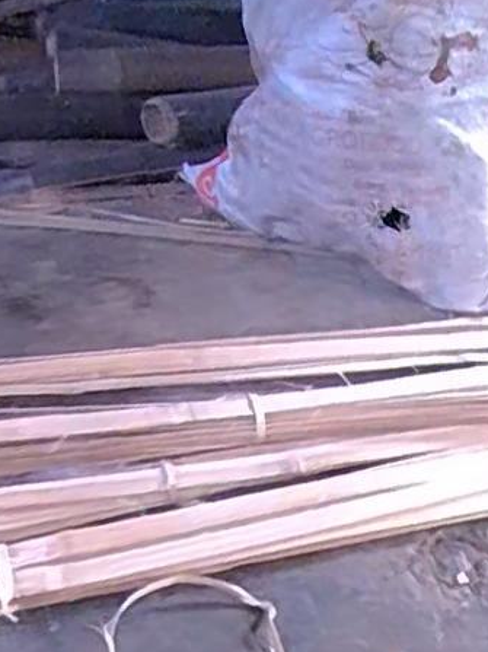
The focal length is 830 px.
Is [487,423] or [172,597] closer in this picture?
[172,597]

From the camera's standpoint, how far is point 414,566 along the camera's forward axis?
2.526 ft

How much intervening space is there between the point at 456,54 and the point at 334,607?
58.8 centimetres

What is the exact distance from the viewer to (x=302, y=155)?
1.03 meters

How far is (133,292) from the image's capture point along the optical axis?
1.13 m

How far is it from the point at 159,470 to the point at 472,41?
1.859 ft

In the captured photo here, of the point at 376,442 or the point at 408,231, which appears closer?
the point at 376,442

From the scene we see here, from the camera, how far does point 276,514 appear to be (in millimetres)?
784

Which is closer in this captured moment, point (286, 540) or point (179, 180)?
point (286, 540)

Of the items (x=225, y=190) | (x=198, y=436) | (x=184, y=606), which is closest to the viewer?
(x=184, y=606)

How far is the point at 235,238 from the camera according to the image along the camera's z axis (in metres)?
1.21

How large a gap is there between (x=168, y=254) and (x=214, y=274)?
0.09 metres

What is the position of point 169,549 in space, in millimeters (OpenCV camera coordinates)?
(-63, 191, 742)

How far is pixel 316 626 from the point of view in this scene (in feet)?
2.33

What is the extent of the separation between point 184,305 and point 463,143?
414 mm

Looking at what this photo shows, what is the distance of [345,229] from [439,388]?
26.4 cm

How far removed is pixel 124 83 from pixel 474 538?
3.544ft

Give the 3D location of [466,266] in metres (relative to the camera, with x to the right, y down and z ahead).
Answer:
(0.287, -0.077, 1.055)

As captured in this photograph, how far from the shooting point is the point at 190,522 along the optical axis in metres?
0.77

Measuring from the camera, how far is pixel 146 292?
44.10 inches

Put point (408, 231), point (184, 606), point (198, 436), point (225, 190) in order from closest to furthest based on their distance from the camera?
1. point (184, 606)
2. point (198, 436)
3. point (408, 231)
4. point (225, 190)

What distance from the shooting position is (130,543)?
29.24 inches

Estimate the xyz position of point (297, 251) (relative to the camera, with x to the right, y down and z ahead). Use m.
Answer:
(0.075, -0.104, 1.153)
